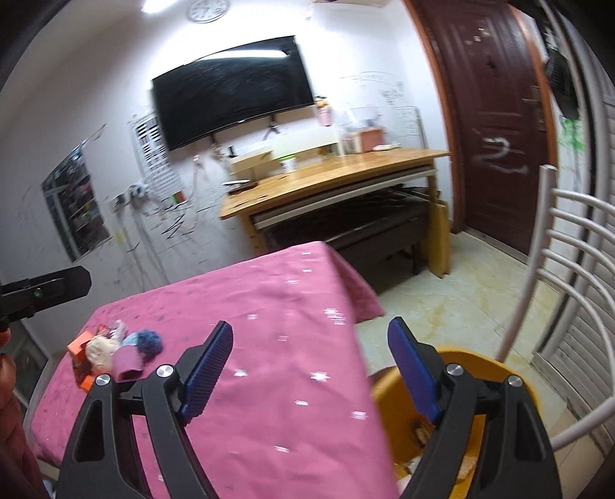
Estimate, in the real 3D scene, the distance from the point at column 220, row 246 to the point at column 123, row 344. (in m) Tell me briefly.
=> The point at column 220, row 246 and the point at column 123, row 344 are 1.376 metres apart.
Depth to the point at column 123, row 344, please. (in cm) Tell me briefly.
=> The camera is separated from the point at column 123, row 344 by 25.0 centimetres.
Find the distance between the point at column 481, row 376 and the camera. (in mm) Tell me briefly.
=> The z-distance from the camera to the point at column 481, row 376 is 229 millimetres.
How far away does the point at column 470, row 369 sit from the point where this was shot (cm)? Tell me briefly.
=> The depth of the point at column 470, row 369 is 24.1 centimetres.
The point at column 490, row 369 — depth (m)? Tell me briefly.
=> From the viewpoint of this photo, the point at column 490, row 369 is 0.217 metres away.
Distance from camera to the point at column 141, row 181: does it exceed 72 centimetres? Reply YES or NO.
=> YES
